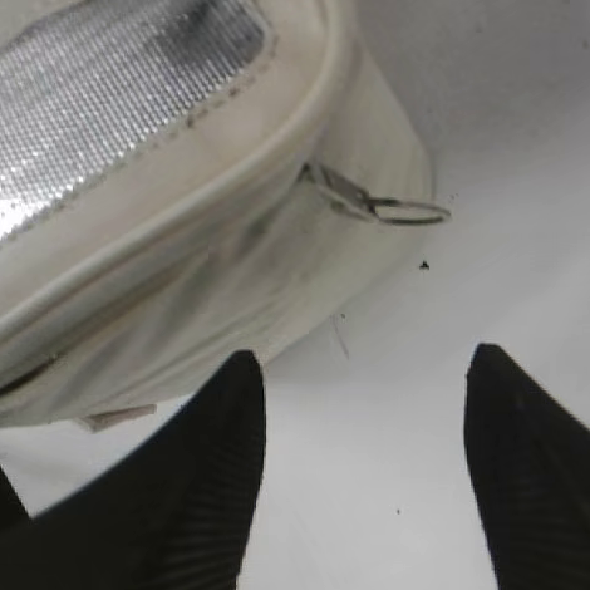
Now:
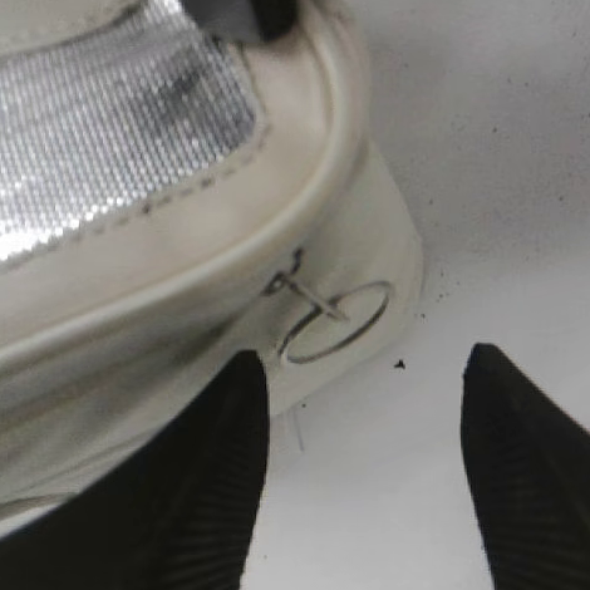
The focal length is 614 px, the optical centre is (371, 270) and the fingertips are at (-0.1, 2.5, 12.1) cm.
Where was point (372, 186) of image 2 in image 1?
[371, 87]
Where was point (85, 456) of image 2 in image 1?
[173, 355]
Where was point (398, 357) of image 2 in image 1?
[422, 258]
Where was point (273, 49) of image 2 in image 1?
out of view
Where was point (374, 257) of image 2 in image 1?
[387, 162]
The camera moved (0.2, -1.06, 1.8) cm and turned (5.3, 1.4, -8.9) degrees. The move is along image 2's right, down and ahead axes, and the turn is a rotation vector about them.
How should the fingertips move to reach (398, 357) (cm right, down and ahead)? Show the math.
Match in image 1: (422, 258)
Lens distortion: small
With the camera's turn undone = (422, 258) rotated by (-5.3, -1.4, 8.9) degrees = (404, 322)
Shift in y = 322 - 357 = -35 px
Pixels from centre = 322 - 270 = 52 px
Depth = (focal length * move down - pixels from centre * move ahead) / shift = (614 * (-1.06) - 52 * 1.8) / (-35) = (-650.84 - 93.6) / (-35) = -744.44 / (-35) = 21.3 cm
Right of the camera = (x - centre x) * depth / focal length = (398 - 371) * 21.3 / 614 = 0.9 cm
Down from the camera = (y - centre y) * depth / focal length = (357 - 270) * 21.3 / 614 = 3.0 cm
Offset = (right, down, depth) - fingertips = (0.9, 3.0, 21.3) - (-0.1, 2.5, 12.1) = (1.0, 0.5, 9.2) cm
Between the fingers? no
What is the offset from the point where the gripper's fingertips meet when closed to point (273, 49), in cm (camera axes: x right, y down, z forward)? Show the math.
Match in image 1: out of view, so can't triangulate
Estimated depth: about 10.1 cm
Right of the camera = (x - centre x) * depth / focal length = (273 - 371) * 10.1 / 614 = -1.6 cm
Down from the camera = (y - centre y) * depth / focal length = (49 - 270) * 10.1 / 614 = -3.6 cm
Offset = (right, down, depth) - fingertips = (-1.6, -3.6, 10.1) - (-0.1, 2.5, 12.1) = (-1.5, -6.1, -2.0) cm
Between the fingers? no
